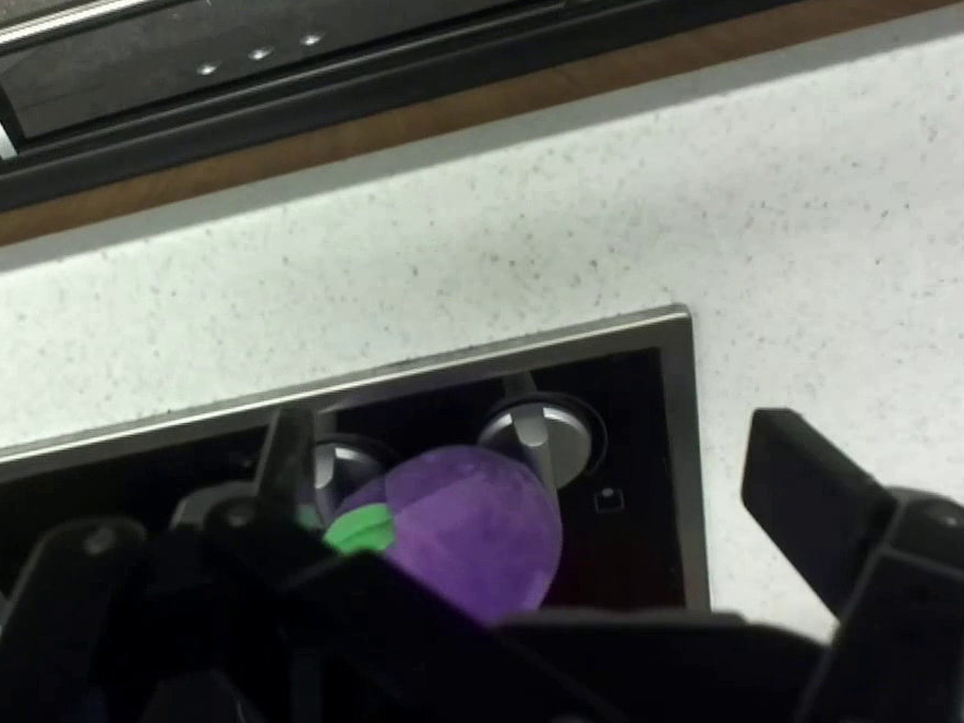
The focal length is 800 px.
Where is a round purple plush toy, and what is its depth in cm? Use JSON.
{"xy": [468, 530], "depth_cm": 23.7}
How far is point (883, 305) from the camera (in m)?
0.261
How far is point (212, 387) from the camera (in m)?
0.283
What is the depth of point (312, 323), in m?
0.268
